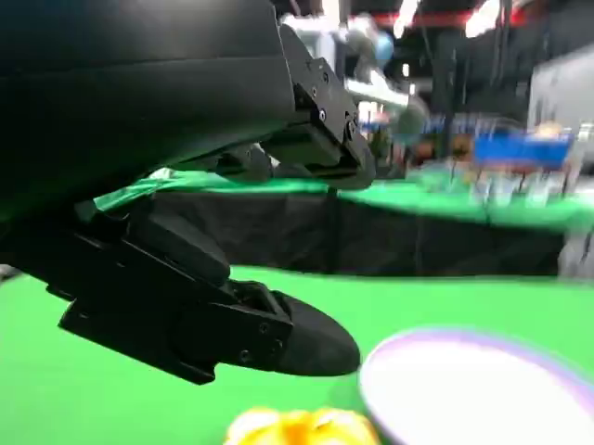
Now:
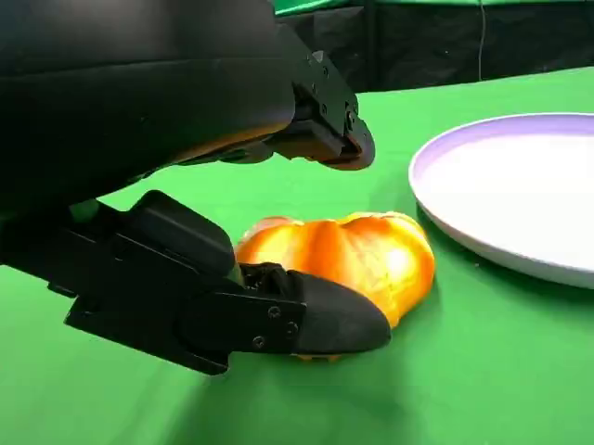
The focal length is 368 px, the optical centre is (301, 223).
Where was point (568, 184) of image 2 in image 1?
[476, 400]
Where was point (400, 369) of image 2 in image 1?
out of view
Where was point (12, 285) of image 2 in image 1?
out of view
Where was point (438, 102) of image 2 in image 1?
[382, 299]
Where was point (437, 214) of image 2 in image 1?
[381, 424]
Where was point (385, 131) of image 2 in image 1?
[340, 322]
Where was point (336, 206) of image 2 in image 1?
[299, 396]
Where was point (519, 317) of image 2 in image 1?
out of view
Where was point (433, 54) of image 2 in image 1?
[379, 243]
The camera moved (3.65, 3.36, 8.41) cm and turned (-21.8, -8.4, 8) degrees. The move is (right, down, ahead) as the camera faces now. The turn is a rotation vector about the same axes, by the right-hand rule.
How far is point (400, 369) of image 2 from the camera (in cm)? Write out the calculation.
Same point in image 1: out of view, so can't triangulate
Depth: about 15.3 cm
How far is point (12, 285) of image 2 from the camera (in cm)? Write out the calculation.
Same point in image 1: out of view, so can't triangulate
Depth: about 25.2 cm
